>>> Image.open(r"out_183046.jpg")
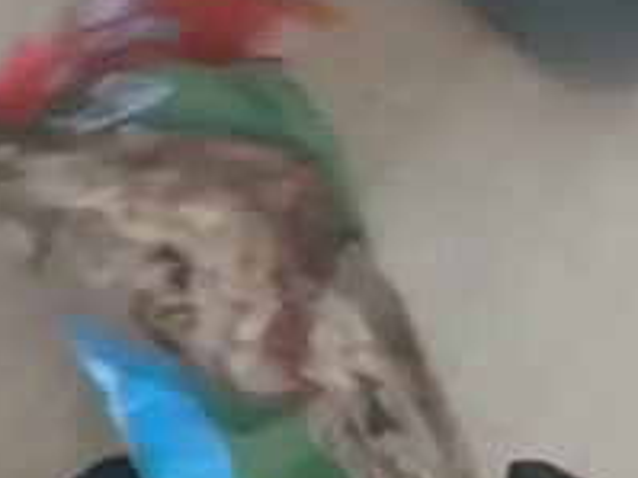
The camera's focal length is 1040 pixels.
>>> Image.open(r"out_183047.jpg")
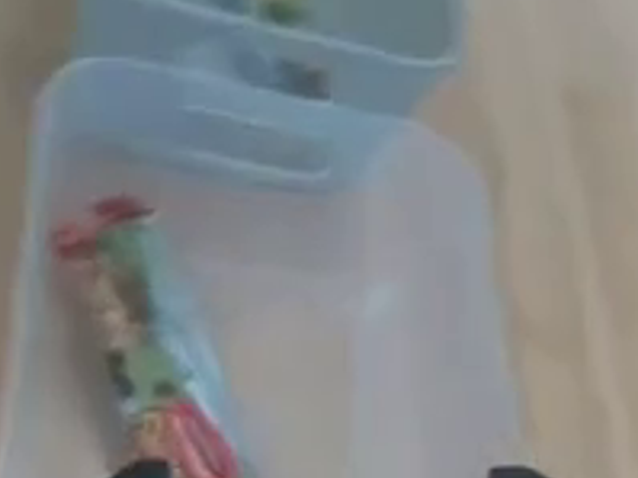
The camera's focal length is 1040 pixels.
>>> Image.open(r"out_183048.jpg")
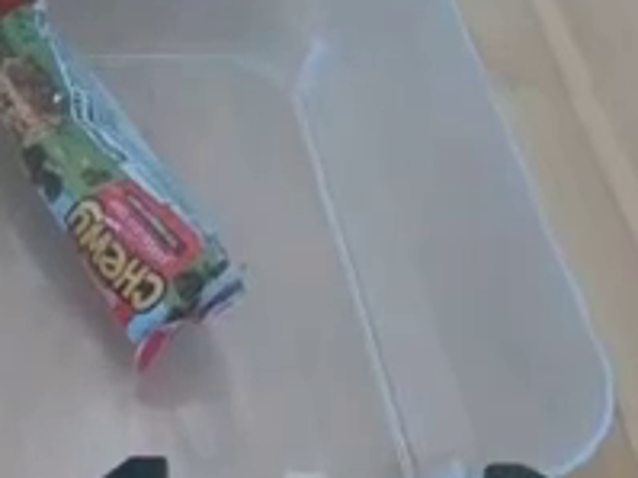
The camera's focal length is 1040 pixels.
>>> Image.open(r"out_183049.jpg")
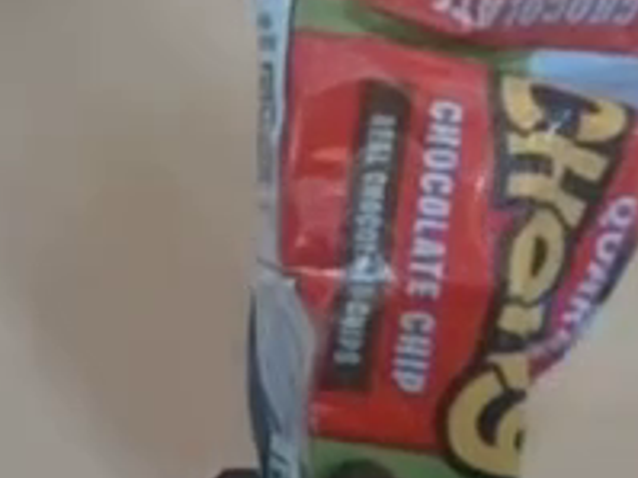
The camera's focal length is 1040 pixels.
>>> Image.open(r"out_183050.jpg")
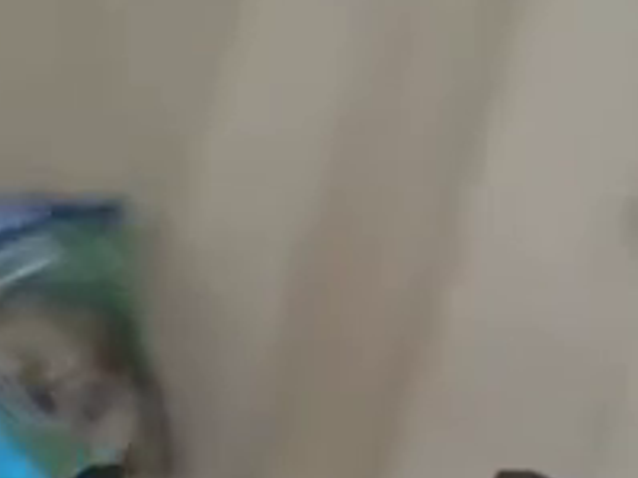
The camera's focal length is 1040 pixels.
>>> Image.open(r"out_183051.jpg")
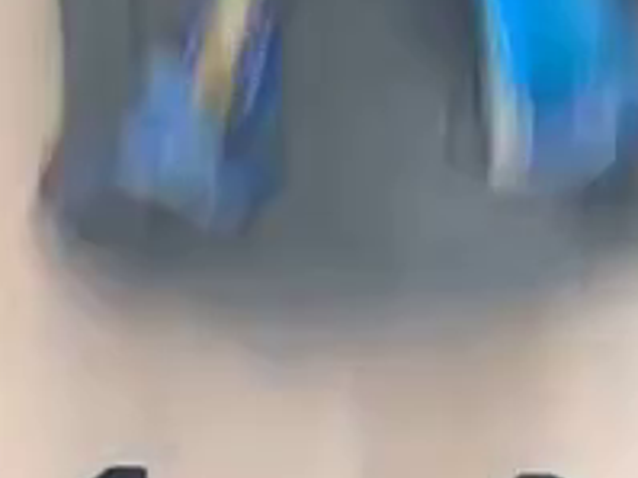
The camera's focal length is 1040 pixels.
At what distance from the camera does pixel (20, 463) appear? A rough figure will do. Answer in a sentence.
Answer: The image puts pixel (20, 463) at a depth of 24 centimetres.
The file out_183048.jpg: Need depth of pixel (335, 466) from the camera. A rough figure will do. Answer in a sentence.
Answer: Looking through the camera, pixel (335, 466) is about 28 centimetres away.
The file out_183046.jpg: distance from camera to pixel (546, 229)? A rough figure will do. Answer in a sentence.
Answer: Pixel (546, 229) has a depth from the camera of 11 centimetres.
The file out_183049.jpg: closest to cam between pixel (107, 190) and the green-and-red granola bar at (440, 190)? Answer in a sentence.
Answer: Of pixel (107, 190) and the green-and-red granola bar at (440, 190), the lower depth value goes to the green-and-red granola bar at (440, 190).
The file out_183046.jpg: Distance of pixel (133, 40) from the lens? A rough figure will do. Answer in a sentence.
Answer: The z-distance from the camera to pixel (133, 40) is 10 centimetres.
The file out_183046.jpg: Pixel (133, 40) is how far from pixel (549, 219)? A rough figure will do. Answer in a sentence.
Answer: The distance from pixel (549, 219) to pixel (133, 40) is 5 centimetres.
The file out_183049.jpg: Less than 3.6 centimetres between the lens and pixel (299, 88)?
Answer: No
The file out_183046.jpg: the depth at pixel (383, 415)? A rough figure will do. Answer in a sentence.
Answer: Pixel (383, 415) is at a depth of 9 centimetres.
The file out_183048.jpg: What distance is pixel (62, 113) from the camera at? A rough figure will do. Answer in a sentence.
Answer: From the lens, pixel (62, 113) is about 28 centimetres away.
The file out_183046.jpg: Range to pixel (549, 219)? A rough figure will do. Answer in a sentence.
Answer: The range from the camera to pixel (549, 219) is 11 centimetres.
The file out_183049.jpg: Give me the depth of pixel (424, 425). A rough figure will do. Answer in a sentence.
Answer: Looking through the camera, pixel (424, 425) is about 7 centimetres away.
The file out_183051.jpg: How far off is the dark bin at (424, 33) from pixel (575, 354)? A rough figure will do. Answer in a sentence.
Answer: The distance from pixel (575, 354) to the dark bin at (424, 33) is 9 centimetres.
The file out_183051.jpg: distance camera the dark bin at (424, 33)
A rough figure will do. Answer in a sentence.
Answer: The distance from the camera to the dark bin at (424, 33) is 27 centimetres.
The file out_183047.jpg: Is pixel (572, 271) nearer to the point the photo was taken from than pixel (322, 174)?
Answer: No
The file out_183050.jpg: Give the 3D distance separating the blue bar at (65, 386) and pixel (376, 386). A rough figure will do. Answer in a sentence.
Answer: The distance from the blue bar at (65, 386) to pixel (376, 386) is 5 centimetres.
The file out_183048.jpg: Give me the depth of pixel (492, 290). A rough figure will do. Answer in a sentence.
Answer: Pixel (492, 290) sits 27 centimetres from the camera.
